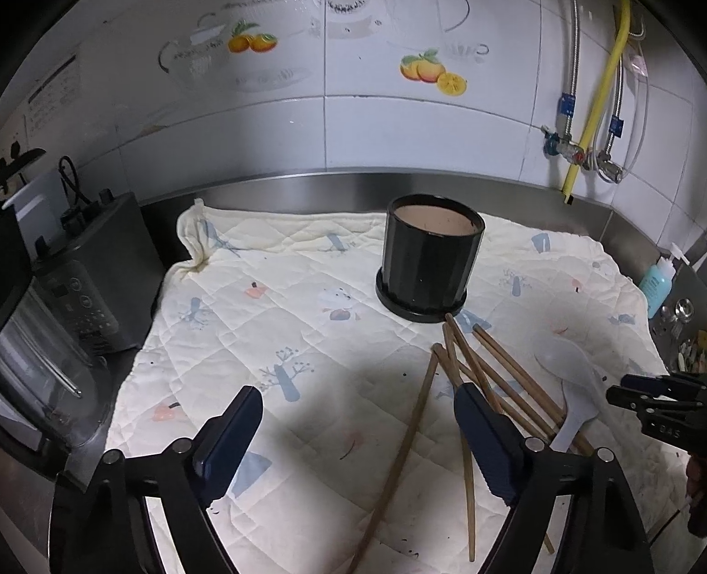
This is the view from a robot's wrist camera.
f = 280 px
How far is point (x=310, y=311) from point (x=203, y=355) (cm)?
Approximately 13.0cm
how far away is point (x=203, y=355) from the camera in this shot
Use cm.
Approximately 26.1cm
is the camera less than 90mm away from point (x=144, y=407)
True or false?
False
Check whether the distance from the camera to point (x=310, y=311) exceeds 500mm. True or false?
False
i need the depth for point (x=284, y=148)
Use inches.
Approximately 13.8in
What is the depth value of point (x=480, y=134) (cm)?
Approximately 35.5cm
